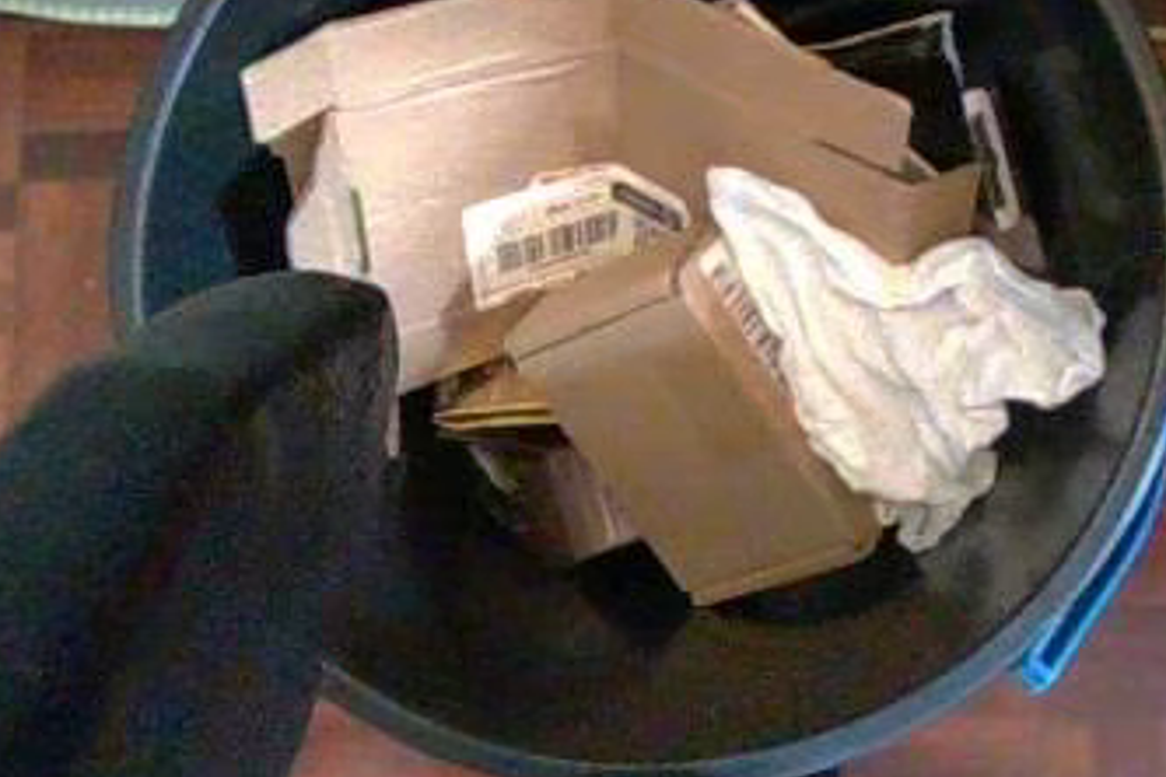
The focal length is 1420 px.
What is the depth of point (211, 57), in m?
0.412
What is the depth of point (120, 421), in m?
0.072
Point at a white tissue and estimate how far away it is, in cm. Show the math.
Pixel: (912, 358)
Opposite edges: (748, 172), (1004, 427)
Size in the image = √((1004 − 748)² + (427 − 172)²) = 361 px
True size ≈ 12.0 cm
Depth = focal length × true size ÷ size in the image = 1420 × 12.0 ÷ 361 = 47.2 cm
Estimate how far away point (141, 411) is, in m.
0.073
